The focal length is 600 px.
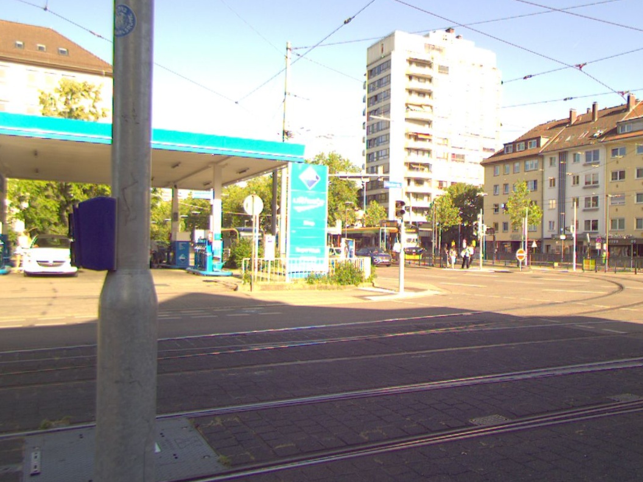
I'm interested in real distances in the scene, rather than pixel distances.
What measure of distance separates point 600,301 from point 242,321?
8.92 meters

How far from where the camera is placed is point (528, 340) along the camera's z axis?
8124mm

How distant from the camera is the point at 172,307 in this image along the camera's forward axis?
1407 centimetres

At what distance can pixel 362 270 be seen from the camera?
21.0m

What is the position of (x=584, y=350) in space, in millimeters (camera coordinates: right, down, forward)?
(3377, 1360, 7363)

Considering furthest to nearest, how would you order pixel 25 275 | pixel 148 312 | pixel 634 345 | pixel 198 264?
pixel 198 264, pixel 25 275, pixel 148 312, pixel 634 345

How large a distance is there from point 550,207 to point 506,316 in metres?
71.2

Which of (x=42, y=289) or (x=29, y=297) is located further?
(x=42, y=289)

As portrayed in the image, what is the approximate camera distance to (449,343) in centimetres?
820

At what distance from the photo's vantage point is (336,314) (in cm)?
1144

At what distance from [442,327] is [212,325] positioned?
3729mm

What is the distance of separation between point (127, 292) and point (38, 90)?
43.5 meters

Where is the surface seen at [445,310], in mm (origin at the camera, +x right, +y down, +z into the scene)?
(2573, 1370, 12167)

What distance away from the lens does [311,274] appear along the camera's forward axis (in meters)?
19.1

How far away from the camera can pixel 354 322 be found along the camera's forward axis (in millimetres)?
10144

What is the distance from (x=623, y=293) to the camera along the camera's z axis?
660 inches

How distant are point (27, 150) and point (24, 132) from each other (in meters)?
5.21

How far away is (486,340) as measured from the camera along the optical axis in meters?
8.37

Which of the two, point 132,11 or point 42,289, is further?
point 42,289

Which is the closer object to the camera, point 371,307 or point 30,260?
point 371,307

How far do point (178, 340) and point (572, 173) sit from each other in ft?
243

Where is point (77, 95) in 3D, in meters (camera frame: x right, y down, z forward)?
(-20.60, -11.93, 53.96)

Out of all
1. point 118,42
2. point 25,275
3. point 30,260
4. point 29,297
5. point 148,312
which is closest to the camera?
point 118,42
